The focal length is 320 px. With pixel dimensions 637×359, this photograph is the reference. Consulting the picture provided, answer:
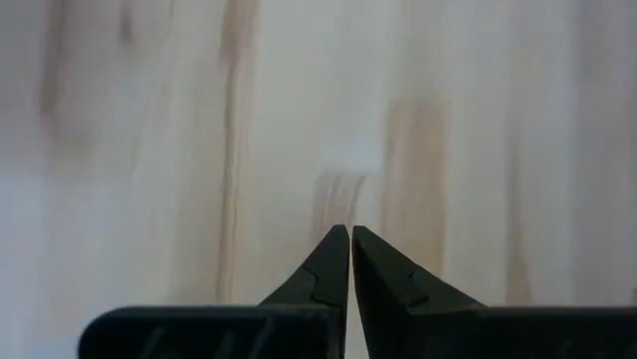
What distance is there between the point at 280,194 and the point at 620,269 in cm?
23.9

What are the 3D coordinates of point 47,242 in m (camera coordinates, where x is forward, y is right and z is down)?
(0.191, -0.164, 0.036)

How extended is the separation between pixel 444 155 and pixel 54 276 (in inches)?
9.96

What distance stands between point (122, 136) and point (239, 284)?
116 mm

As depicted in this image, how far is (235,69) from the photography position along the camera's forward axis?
204 mm

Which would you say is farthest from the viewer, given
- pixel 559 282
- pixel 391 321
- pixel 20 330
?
pixel 559 282

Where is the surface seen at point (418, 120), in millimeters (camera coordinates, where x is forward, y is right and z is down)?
(213, 64, -41)

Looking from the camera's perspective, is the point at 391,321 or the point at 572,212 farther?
the point at 572,212

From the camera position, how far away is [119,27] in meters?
0.20

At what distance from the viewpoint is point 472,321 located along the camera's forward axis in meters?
0.04

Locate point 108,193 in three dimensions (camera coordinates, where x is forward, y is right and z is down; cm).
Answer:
(19.5, -12.9, 0.7)

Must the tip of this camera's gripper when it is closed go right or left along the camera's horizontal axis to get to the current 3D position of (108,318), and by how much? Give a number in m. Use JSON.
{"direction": "left", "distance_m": 0.033}

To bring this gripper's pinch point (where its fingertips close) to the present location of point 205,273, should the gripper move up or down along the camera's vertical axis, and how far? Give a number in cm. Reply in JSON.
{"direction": "down", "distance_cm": 3.7}

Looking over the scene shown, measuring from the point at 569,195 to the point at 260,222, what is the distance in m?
0.21

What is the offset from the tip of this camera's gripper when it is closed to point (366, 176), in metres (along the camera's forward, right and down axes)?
(0.099, 0.019, -0.023)

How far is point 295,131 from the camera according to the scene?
0.674ft

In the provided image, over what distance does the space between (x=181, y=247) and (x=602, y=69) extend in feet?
1.01

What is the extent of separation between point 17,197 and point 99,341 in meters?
0.22

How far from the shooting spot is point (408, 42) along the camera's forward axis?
0.21 metres

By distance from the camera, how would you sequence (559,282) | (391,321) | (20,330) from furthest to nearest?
(559,282)
(20,330)
(391,321)

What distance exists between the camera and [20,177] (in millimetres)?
191

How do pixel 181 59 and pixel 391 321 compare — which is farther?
pixel 181 59

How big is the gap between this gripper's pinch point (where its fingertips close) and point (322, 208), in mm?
96

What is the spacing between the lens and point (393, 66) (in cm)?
21.3

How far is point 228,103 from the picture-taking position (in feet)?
0.67

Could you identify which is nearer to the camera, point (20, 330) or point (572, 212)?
point (20, 330)

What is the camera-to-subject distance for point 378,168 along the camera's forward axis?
0.686ft
